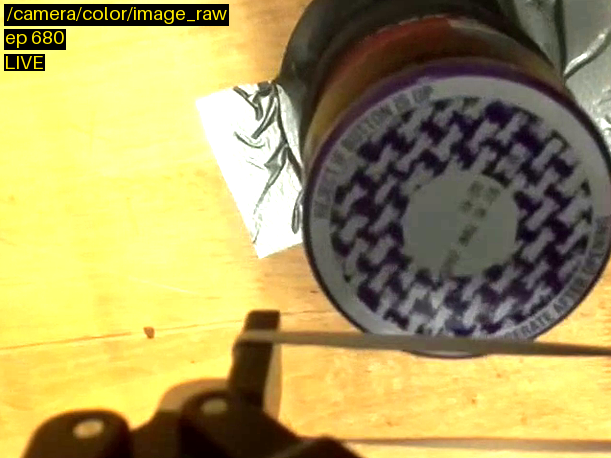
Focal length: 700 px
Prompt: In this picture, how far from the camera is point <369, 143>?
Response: 15.0 cm.

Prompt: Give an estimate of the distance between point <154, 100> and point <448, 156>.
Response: 16.3 cm.

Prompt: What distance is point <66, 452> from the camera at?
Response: 10.3 cm.

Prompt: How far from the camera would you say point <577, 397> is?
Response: 31.7 cm.

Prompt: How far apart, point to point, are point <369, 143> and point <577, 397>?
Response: 22.2 cm.

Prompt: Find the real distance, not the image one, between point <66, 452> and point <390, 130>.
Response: 8.8 cm.

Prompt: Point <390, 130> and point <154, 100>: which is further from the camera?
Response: Point <154, 100>.

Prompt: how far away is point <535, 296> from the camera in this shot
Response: 15.7 cm.

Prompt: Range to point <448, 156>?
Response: 15.0 cm.

